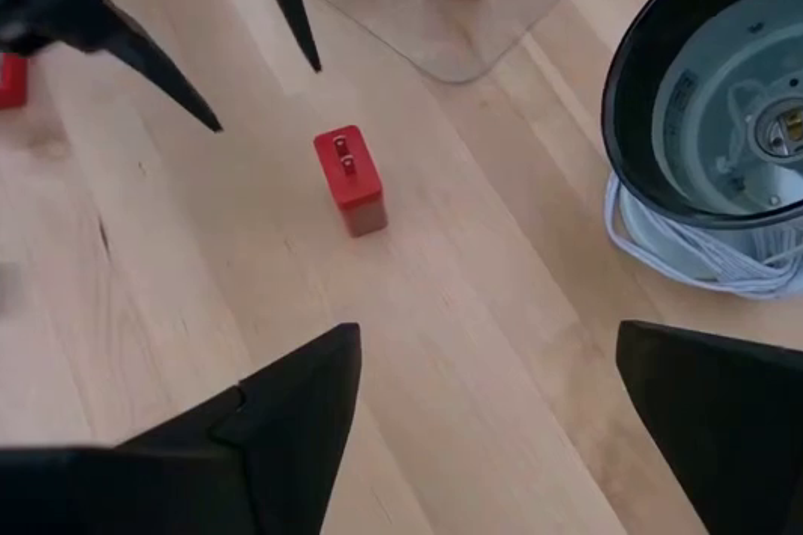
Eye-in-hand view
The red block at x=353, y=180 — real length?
Estimated 6.4 centimeters.
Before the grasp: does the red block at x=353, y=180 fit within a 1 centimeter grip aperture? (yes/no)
no
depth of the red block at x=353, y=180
It's about 27.4 centimeters away.
